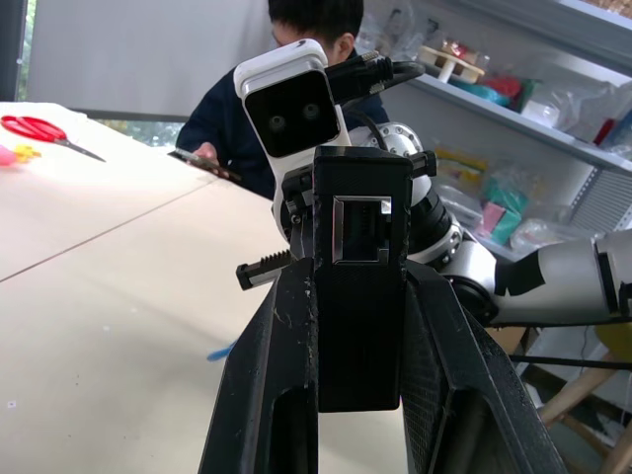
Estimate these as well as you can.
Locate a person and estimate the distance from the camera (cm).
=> x=297, y=30, 87 cm
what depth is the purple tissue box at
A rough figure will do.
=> I don't see a purple tissue box.
